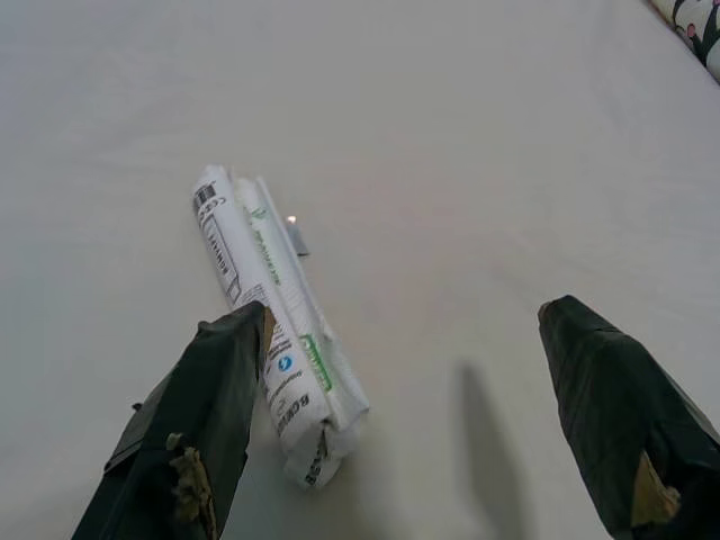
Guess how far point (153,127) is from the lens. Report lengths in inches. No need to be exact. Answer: About 8 inches
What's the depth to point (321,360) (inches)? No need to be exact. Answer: About 5 inches
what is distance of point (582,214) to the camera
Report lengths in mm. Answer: About 198 millimetres
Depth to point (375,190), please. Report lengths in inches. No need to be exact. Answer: About 8 inches
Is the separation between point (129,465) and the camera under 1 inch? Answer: No
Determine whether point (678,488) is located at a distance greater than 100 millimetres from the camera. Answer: No
